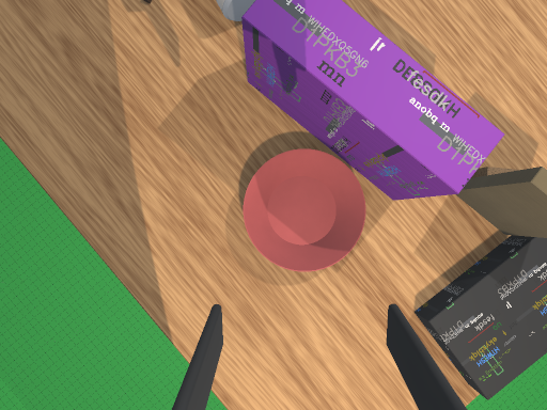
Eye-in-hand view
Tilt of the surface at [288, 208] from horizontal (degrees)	0 deg
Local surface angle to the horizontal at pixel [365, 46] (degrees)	0 deg
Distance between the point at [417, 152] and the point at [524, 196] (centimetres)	14.0 cm
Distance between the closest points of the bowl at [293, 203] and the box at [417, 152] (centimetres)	1.2 cm
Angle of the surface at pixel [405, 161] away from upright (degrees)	0 deg
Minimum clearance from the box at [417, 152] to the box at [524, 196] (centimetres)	5.1 cm
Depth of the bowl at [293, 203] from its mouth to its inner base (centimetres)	2.9 cm
